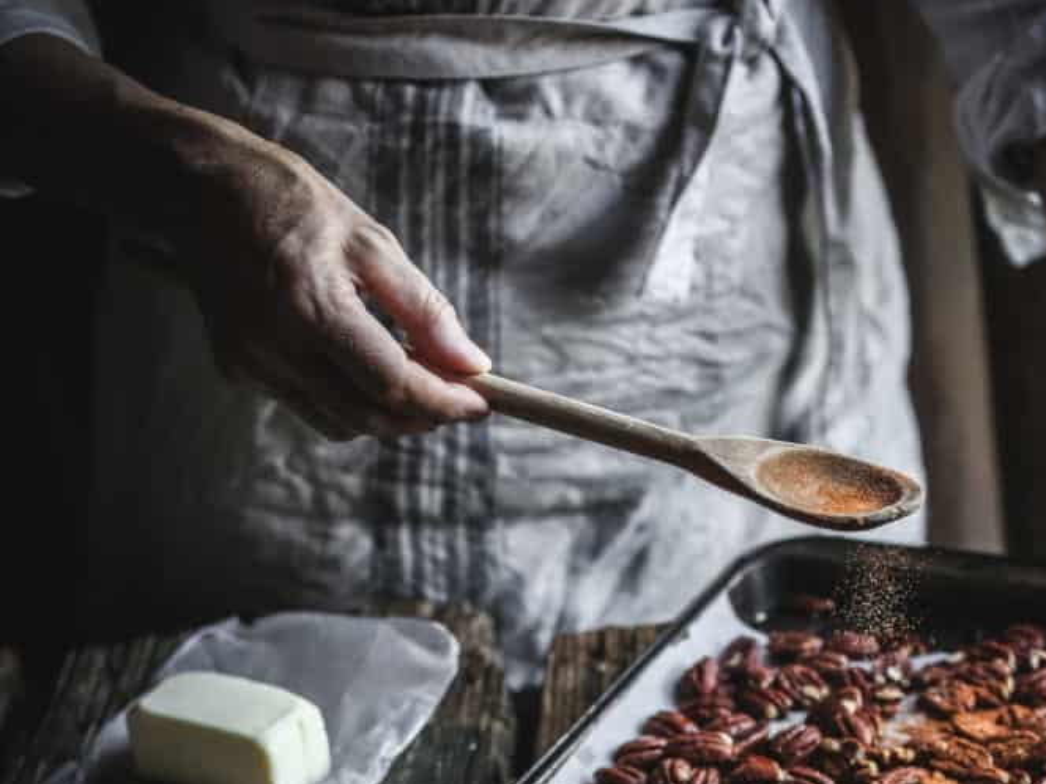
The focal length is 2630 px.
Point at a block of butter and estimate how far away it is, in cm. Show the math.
Position in the image: (229, 739)
Edge pixels: (126, 718), (330, 759)
Apparent span = sqrt((330 - 126)^2 + (759 - 718)^2) = 208 px
Physical span ≈ 10.6 cm
Distance = focal length * physical span / apparent span = 2630 * 10.6 / 208 = 134.0 cm
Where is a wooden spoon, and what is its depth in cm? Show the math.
Position in the image: (727, 458)
Edge pixels: (462, 378), (912, 510)
Apparent span = sqrt((912 - 462)^2 + (510 - 378)^2) = 469 px
Physical span ≈ 23.1 cm
Distance = focal length * physical span / apparent span = 2630 * 23.1 / 469 = 129.5 cm
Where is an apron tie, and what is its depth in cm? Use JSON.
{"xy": [711, 93], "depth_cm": 150.3}
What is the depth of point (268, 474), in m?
1.56
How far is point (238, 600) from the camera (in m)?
1.60
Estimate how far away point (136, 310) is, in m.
1.60
